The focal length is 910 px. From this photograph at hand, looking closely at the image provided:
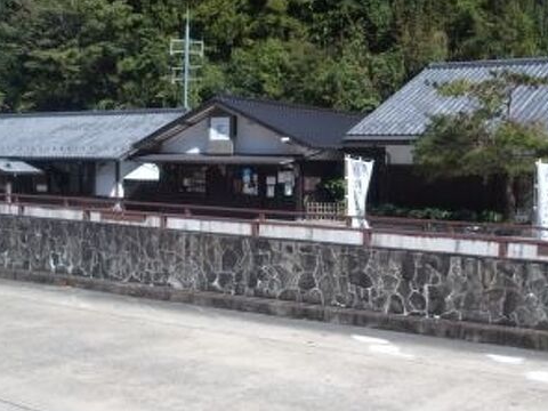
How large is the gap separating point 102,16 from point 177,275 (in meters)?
44.3

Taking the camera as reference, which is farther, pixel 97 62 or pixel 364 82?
pixel 97 62

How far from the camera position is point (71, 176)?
41.6 meters

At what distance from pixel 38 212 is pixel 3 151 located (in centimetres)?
2392

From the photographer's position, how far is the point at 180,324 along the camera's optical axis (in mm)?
13444

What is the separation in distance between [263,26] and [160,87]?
8497mm

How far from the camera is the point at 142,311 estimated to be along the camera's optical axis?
14.9m

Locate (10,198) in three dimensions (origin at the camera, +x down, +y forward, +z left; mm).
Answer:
(-195, 23843, 6912)

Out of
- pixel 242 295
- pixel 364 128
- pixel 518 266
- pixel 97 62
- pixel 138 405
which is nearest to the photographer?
pixel 138 405

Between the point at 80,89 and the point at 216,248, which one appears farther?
the point at 80,89

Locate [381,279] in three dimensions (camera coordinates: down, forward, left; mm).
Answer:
(1097, 13528, -1607)

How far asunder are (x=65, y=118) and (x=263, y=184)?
16860 mm

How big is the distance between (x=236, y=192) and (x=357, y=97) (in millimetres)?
13425

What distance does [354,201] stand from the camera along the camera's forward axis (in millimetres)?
21906

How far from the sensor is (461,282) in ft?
41.6

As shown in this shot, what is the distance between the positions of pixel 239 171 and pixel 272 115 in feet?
7.68

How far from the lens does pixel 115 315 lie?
14335 millimetres

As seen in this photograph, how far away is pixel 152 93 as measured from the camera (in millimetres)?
55693

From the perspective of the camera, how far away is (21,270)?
63.7ft

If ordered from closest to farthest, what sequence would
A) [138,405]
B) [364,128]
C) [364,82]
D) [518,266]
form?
[138,405]
[518,266]
[364,128]
[364,82]

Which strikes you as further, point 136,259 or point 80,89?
point 80,89

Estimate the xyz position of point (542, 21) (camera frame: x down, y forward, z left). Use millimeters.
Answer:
(-9603, 47245, -14003)

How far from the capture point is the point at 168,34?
60.4 meters
